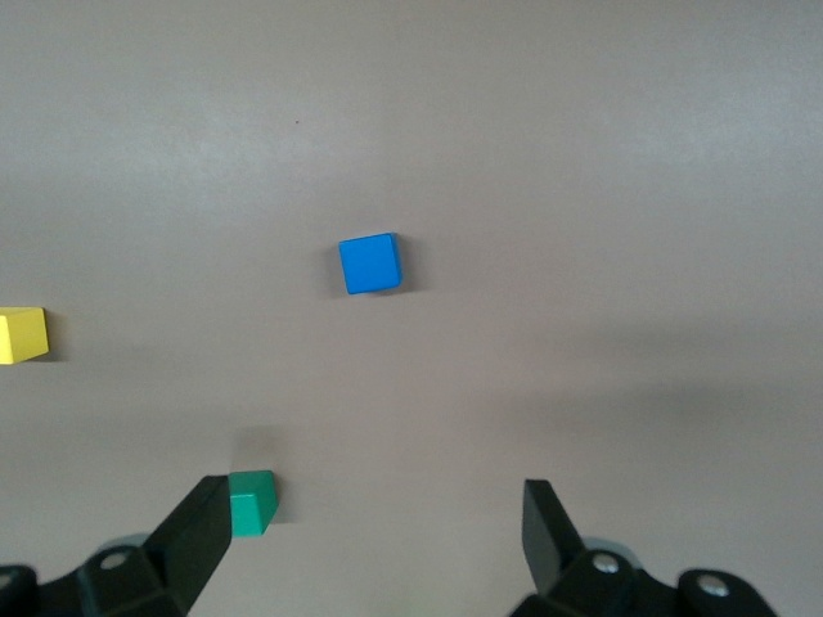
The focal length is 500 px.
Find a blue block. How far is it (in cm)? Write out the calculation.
Location: (370, 264)
Edge pixels: (342, 269), (401, 259)
Span in pixels = √((401 - 342)² + (269 - 259)²) = 60 px
True span ≈ 5.4 cm
Distance from the camera = focal length · true span / span in pixels = 500 · 5.4 / 60 = 45.0 cm
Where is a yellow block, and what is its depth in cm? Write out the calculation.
Location: (22, 334)
Edge pixels: (25, 307), (25, 361)
Span in pixels = 361 - 307 = 54 px
True span ≈ 5.6 cm
Distance from the camera = focal length · true span / span in pixels = 500 · 5.6 / 54 = 51.9 cm
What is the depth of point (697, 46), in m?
0.452
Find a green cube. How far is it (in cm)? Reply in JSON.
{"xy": [253, 503], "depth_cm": 51.0}
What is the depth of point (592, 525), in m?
0.545
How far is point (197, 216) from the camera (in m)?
0.504
